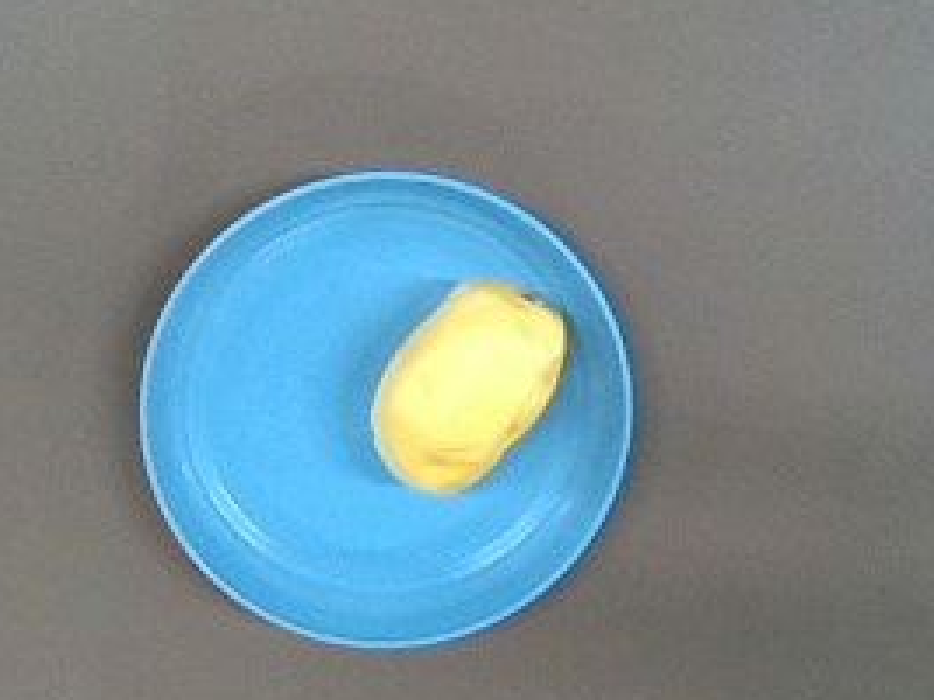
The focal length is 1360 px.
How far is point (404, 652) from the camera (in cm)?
59.1
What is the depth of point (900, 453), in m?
0.58
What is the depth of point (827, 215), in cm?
56.0
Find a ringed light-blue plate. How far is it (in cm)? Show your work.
Position in the image: (285, 323)
Opposite edges: (141, 409), (631, 409)
Apparent size = 631 - 141 = 490 px
True size ≈ 20.0 cm
Distance = focal length · true size / apparent size = 1360 · 20.0 / 490 = 55.5 cm
